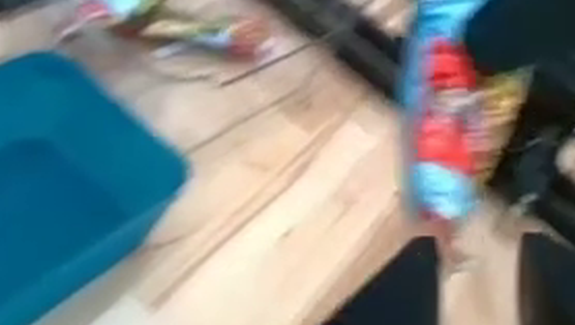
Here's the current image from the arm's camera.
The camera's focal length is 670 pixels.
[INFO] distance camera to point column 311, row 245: 20.1 inches.
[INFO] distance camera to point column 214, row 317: 17.6 inches.
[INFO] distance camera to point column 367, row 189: 22.5 inches.
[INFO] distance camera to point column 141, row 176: 17.8 inches.
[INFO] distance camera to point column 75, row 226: 17.9 inches.
